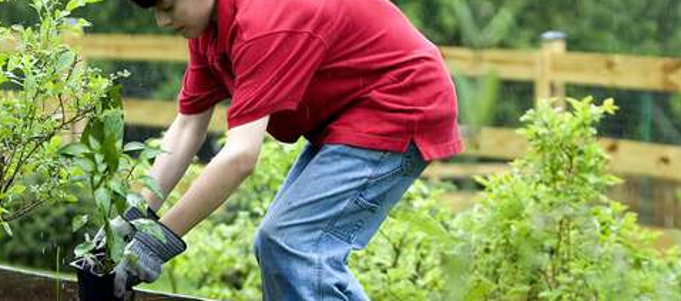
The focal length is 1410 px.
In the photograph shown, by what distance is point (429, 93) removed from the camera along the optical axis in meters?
3.74

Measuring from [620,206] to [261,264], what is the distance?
2.00 m

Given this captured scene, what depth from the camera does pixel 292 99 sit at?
134 inches

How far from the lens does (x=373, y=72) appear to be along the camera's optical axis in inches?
145

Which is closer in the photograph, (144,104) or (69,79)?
(69,79)

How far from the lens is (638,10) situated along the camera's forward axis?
2210 cm

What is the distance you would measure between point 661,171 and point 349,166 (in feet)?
19.5

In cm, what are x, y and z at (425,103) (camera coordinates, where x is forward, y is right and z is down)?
(371, 22, -12)

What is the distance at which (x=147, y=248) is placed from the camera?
11.7 ft

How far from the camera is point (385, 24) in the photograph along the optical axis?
148 inches

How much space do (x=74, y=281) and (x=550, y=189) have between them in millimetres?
1744

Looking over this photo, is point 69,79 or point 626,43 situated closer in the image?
point 69,79

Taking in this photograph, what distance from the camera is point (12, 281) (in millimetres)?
4635

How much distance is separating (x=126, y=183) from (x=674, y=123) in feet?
52.9

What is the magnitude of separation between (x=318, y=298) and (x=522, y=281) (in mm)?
1639

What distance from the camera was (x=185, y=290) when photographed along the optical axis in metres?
7.55

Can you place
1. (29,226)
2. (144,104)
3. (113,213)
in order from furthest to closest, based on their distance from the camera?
1. (144,104)
2. (29,226)
3. (113,213)

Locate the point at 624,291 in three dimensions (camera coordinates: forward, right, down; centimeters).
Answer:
(172, 34, 17)

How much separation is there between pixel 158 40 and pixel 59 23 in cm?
745

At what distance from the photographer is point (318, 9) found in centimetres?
357

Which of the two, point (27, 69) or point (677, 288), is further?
point (677, 288)

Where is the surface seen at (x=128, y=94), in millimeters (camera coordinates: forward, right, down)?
(18218, -2753, -725)

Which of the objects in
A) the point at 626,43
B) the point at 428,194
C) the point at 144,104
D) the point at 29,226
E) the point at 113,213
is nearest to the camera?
the point at 113,213
